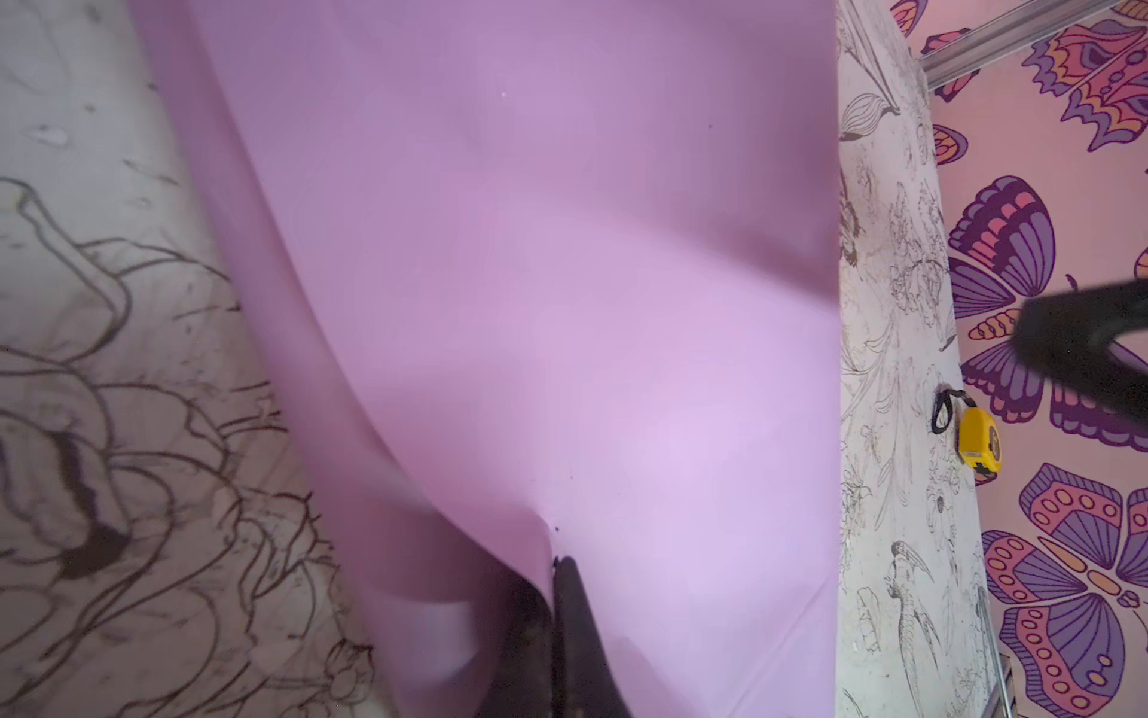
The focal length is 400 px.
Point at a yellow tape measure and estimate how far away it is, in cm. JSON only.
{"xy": [978, 440], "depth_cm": 42.5}
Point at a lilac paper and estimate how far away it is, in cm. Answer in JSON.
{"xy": [547, 183], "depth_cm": 10.1}
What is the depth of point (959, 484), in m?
0.432
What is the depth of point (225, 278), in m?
0.082
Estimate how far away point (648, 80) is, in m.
0.123
